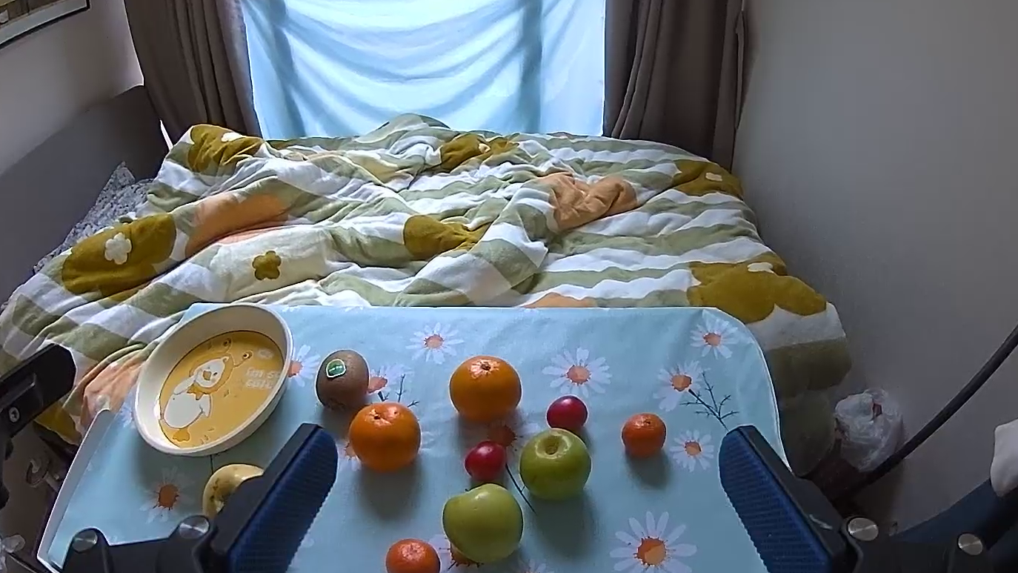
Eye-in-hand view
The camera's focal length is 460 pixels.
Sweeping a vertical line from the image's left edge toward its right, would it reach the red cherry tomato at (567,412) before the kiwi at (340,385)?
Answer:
no
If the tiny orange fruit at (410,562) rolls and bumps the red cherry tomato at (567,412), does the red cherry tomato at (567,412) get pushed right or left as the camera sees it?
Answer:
right
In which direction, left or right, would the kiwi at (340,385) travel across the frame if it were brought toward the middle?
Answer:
right
